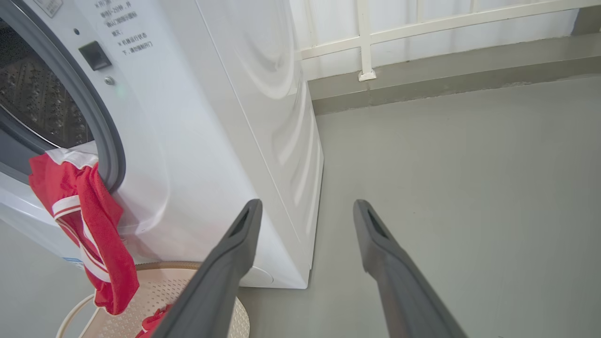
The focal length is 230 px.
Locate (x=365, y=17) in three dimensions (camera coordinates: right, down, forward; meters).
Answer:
(0.240, -0.557, 0.839)

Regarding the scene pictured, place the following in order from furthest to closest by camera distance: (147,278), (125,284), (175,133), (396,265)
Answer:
(147,278) > (125,284) > (175,133) > (396,265)

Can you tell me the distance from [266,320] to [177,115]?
401 millimetres

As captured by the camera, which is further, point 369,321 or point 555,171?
point 555,171

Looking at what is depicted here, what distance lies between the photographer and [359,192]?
0.615m

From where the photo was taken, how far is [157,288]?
0.451 meters

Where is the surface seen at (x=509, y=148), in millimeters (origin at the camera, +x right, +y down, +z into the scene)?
(555, -54, 595)

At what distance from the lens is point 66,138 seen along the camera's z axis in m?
0.428

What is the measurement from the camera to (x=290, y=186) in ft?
1.293

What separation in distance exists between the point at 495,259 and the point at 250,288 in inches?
18.44

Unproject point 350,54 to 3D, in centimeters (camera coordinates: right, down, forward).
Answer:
(21.3, -48.3, 97.0)

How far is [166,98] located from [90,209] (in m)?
0.235

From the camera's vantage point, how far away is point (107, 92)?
0.226 m

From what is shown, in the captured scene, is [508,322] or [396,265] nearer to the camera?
[396,265]

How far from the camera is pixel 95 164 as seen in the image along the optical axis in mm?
316

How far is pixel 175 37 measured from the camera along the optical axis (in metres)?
0.171

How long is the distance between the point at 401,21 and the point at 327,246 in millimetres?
903

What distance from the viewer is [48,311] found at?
1.853 feet

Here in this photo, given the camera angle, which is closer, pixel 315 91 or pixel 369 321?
pixel 369 321

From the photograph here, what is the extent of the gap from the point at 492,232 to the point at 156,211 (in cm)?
60.4

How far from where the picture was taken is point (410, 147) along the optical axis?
0.702 metres

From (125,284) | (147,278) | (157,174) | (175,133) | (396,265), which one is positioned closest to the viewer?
(396,265)

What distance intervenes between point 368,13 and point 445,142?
1.877 feet
